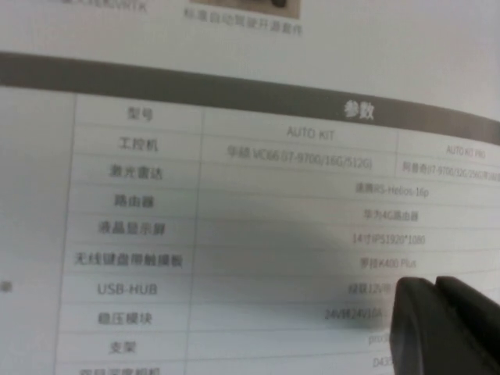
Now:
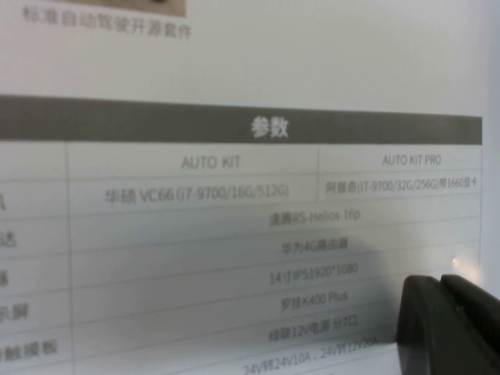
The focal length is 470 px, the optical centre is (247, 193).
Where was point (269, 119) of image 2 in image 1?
[359, 103]
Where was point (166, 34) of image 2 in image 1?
[283, 31]
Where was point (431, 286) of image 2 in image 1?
on the gripper
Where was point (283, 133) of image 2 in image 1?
[370, 116]
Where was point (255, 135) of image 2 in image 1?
[347, 115]
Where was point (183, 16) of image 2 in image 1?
[298, 18]
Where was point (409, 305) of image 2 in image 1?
on the gripper
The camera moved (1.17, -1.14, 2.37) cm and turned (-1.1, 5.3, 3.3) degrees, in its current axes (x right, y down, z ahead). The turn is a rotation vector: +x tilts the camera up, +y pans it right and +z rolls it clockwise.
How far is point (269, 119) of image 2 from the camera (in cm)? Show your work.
Same point in image 1: (359, 103)
Lens distortion: small
Without the rotation = (359, 103) rotated by (1.1, -5.3, -3.3) degrees = (309, 90)
Shift in x = 309 - 269 = 40 px
Pixels from centre = 309 - 247 = 62 px
Depth = (focal length · move right - pixels from centre · move ahead) / shift = (470 · 1.17 - 62 · 2.37) / 40 = (549.9 - 146.94) / 40 = 402.96 / 40 = 10.1 cm
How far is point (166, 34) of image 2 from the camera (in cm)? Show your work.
Same point in image 1: (283, 31)
Lens distortion: small
Without the rotation = (283, 31) rotated by (1.1, -5.3, -3.3) degrees = (230, 21)
Shift in x = 230 - 166 = 64 px
Pixels from centre = 230 - 247 = -17 px
Depth = (focal length · move right - pixels from centre · move ahead) / shift = (470 · 1.17 - (-17) · 2.37) / 64 = (549.9 - (-40.29)) / 64 = 590.19 / 64 = 9.2 cm
